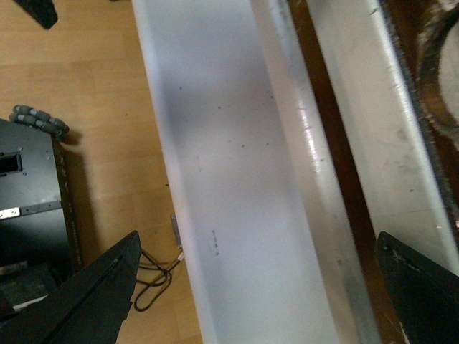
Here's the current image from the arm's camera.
Is the closest approach of the TCP's axis to the handle at column 323, row 179 within 0.016 meters?
No.
In the wrist cam view, is the notch at column 437, row 64 up or down from where the gripper points, and by how much (m)? A rough figure will do.
I'd say 0.06 meters up.
How far is the notch at column 437, row 64 laterally from where the fingertips are (m)? A rough figure will do.
0.06 meters to the right.
